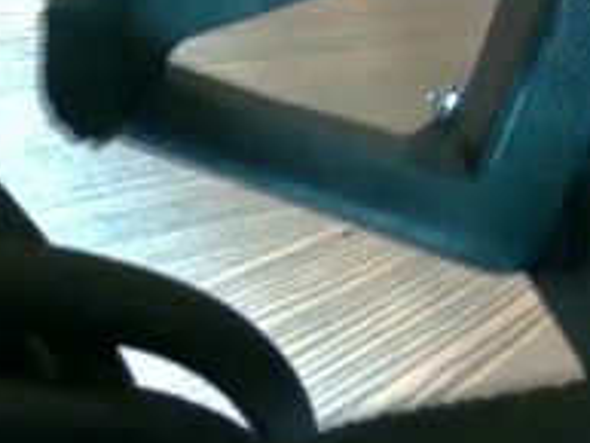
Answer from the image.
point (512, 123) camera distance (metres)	0.136
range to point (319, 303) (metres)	0.523
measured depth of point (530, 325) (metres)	0.730
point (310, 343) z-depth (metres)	0.517
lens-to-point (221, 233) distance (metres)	0.457
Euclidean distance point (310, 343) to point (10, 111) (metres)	0.221
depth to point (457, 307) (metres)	0.641
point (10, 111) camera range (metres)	0.357
